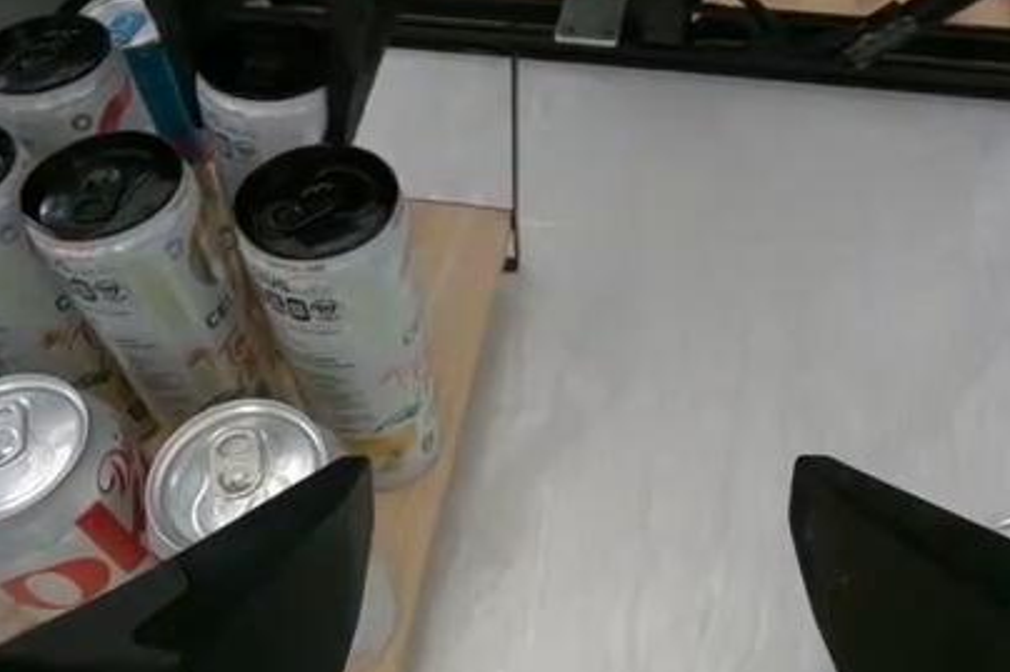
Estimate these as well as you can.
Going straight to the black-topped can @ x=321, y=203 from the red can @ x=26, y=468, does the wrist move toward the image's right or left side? right
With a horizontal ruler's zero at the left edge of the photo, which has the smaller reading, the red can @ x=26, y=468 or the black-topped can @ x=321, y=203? the red can
